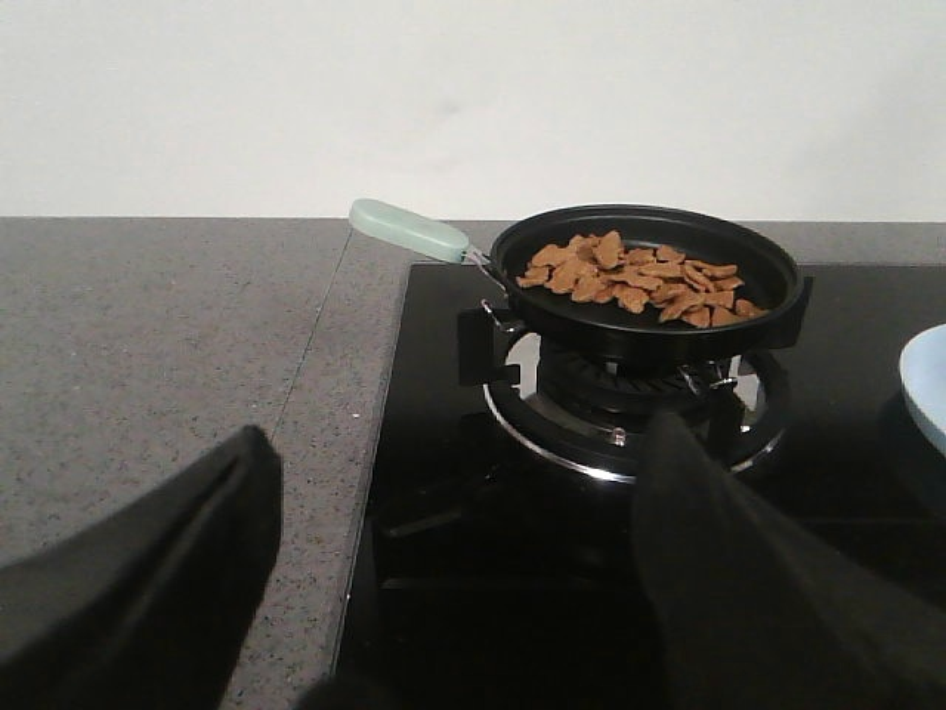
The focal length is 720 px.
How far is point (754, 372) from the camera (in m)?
0.444
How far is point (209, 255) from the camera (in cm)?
61.1
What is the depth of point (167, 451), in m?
0.399
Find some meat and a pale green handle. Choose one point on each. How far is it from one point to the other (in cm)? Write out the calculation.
Meat: at (637, 278), depth ≈ 40.5 cm
Pale green handle: at (410, 231), depth ≈ 37.3 cm
Difference in the image plane ≈ 12.6 cm
Depth difference = 40.5 - 37.3 = 3.2 cm
Distance = √(difference in the image plane² + depth difference²) = √(12.6² + 3.2²) = 13.0 cm
